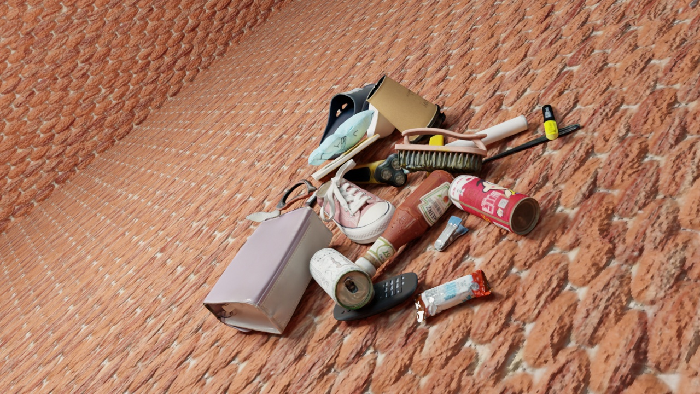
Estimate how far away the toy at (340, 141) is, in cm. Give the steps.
Edge pixels: (314, 165), (373, 111)
Actual size across the line of sight ≈ 16.7 cm
Apparent size = √((373 - 314)² + (165 - 111)²) = 80 px
Focal length ≈ 500 px
Distance = focal length × actual size / apparent size = 500 × 16.7 / 80 = 104.4 cm
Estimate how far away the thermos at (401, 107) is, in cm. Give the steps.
Edge pixels: (372, 89), (439, 127)
Actual size across the line of sight ≈ 15.0 cm
Apparent size = √((439 - 372)² + (127 - 89)²) = 77 px
Distance = focal length × actual size / apparent size = 500 × 15.0 / 77 = 97.4 cm
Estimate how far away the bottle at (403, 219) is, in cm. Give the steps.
Edge pixels: (361, 269), (453, 177)
Actual size across the line of sight ≈ 20.0 cm
Apparent size = √((453 - 361)² + (269 - 177)²) = 130 px
Distance = focal length × actual size / apparent size = 500 × 20.0 / 130 = 76.9 cm
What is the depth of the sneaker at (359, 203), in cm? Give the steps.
Edge pixels: (326, 182), (379, 236)
Actual size across the line of sight ≈ 13.4 cm
Apparent size = √((379 - 326)² + (236 - 182)²) = 76 px
Distance = focal length × actual size / apparent size = 500 × 13.4 / 76 = 88.2 cm
